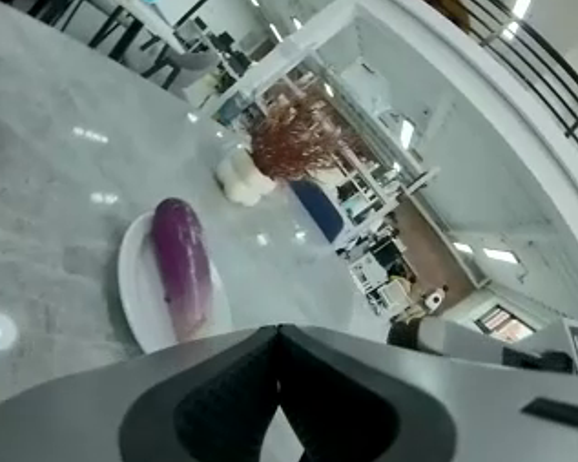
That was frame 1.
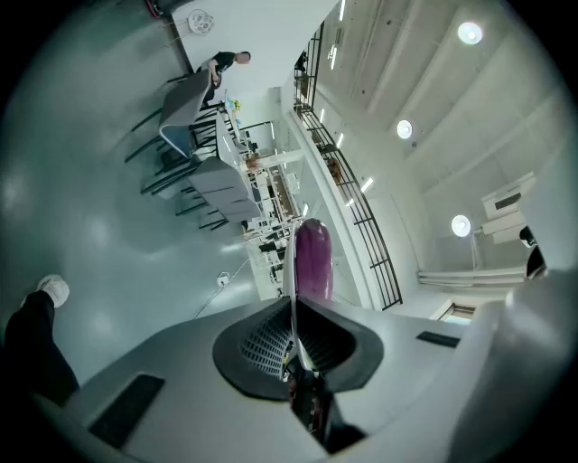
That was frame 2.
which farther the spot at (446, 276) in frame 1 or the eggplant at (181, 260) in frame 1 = spot at (446, 276) in frame 1
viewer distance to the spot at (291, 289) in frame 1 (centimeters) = 52
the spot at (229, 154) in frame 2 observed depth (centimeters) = 110
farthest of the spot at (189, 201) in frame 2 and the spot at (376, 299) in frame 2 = spot at (376, 299) in frame 2
